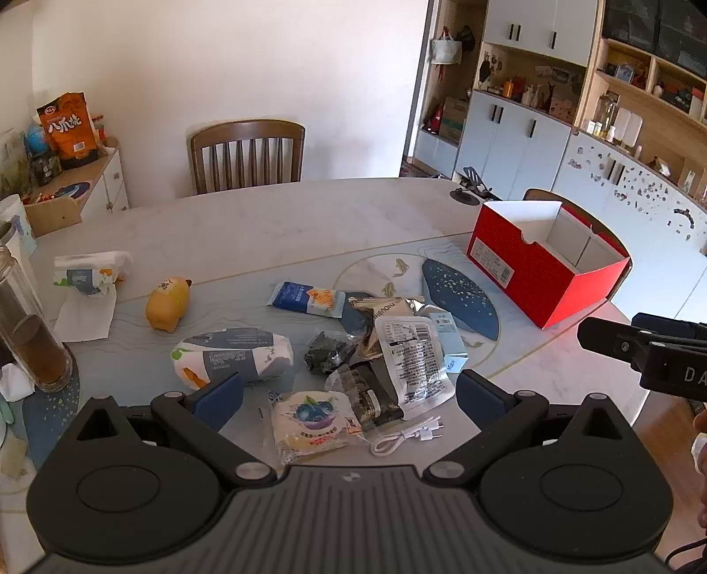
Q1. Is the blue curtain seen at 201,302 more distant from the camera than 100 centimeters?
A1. not found

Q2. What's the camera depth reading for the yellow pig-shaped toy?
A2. 34 centimeters

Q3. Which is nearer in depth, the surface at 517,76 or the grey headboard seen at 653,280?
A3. no grey headboard visible

